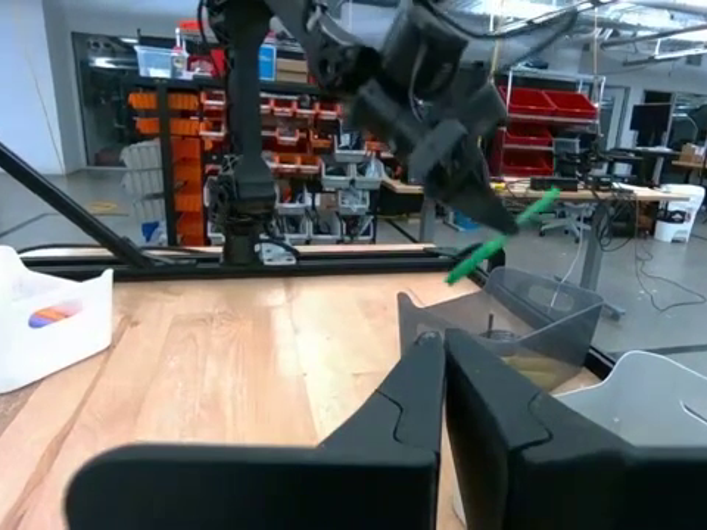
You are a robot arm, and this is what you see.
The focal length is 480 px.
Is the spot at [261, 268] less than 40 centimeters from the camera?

Nope

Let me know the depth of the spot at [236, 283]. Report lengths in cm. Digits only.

73.6

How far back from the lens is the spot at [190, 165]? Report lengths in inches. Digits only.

100.5

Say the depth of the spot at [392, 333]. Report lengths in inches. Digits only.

22.9

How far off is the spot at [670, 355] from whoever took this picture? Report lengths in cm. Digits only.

245.5

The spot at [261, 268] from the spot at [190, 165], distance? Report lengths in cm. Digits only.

199.2

